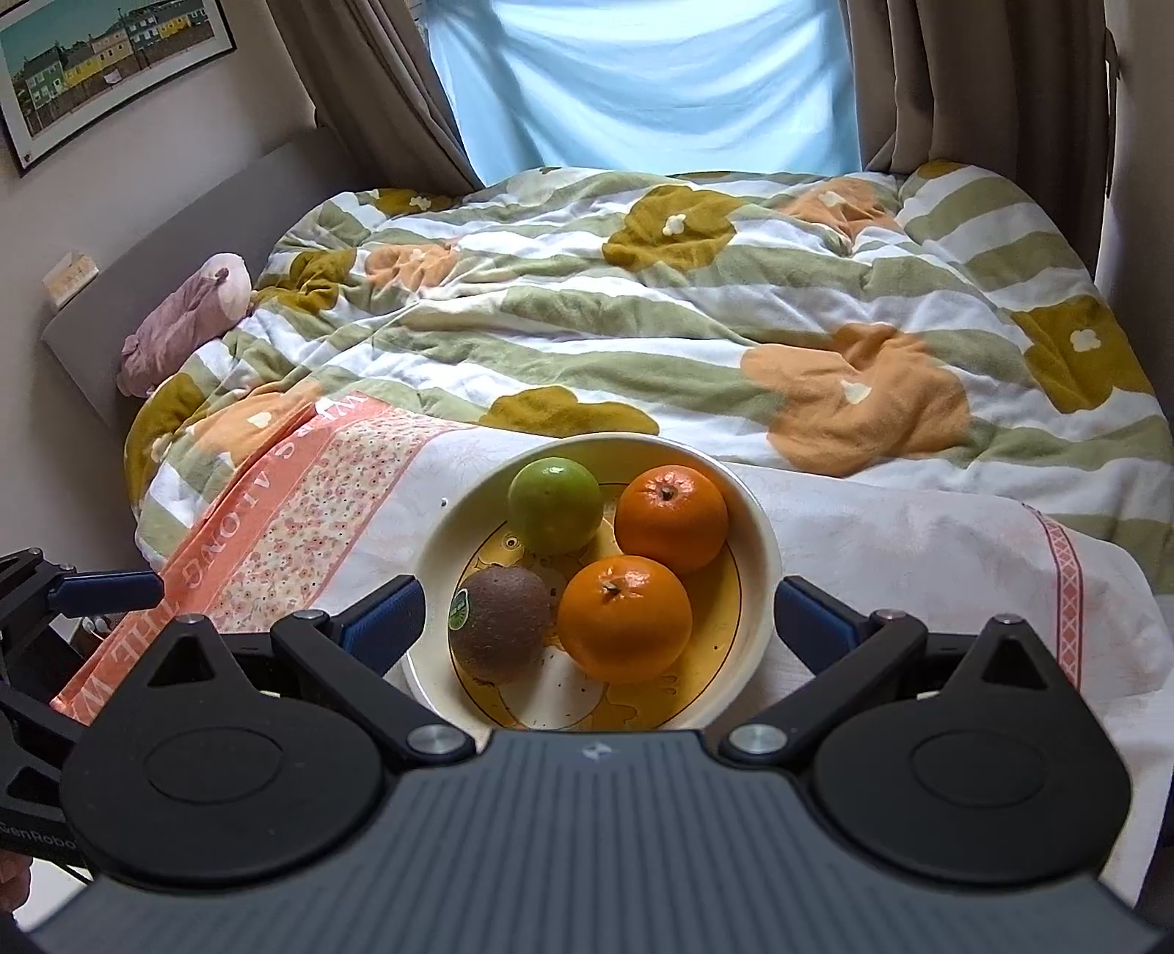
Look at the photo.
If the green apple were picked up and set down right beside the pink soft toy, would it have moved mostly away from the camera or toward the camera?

away from the camera

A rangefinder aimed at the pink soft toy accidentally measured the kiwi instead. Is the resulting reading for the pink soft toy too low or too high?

too low

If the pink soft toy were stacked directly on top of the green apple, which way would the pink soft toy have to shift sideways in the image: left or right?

right

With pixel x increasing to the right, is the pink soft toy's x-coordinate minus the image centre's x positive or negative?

negative

